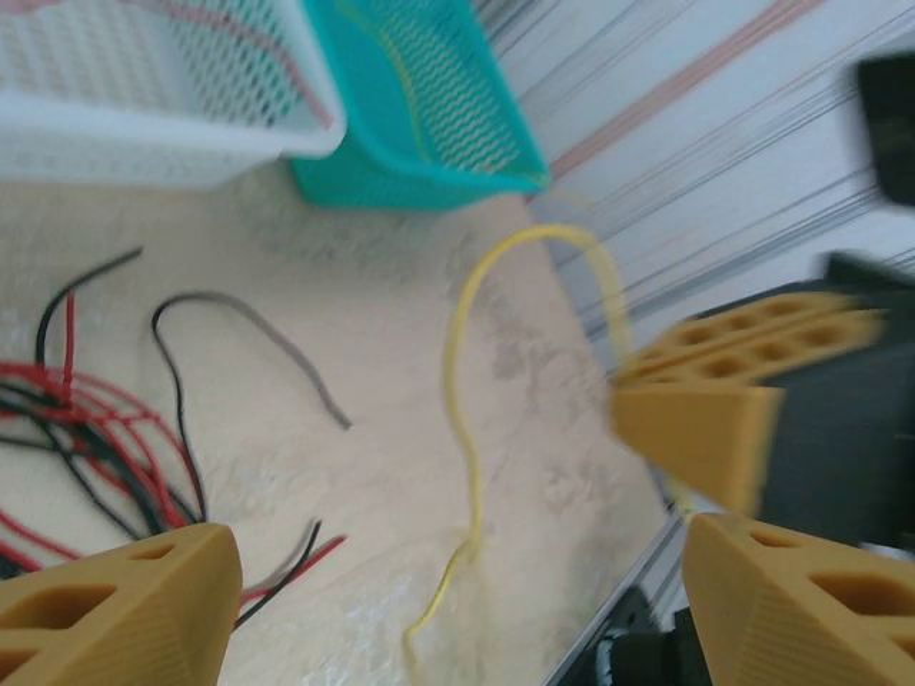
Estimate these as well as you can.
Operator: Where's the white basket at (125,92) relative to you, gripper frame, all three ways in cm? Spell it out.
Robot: left by twenty-two centimetres / up by six centimetres / forward by thirty-two centimetres
